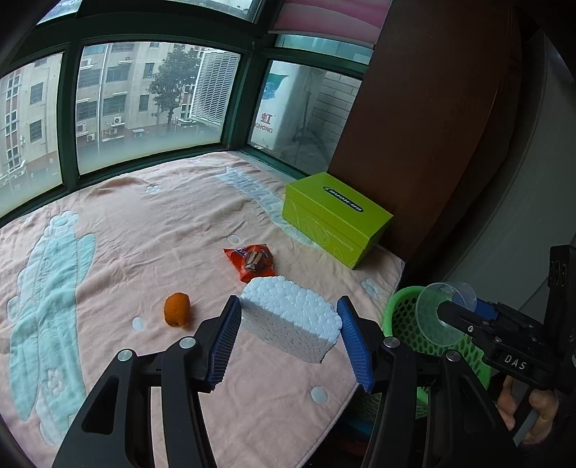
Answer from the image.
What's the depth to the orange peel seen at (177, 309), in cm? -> Roughly 25.1 cm
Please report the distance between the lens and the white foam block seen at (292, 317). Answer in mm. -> Roughly 104 mm
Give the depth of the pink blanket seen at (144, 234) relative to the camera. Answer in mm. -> Roughly 353 mm
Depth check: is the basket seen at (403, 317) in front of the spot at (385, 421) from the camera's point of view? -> No
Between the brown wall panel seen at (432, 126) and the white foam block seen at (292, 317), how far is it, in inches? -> Roughly 19.1 in
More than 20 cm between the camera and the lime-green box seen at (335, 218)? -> Yes
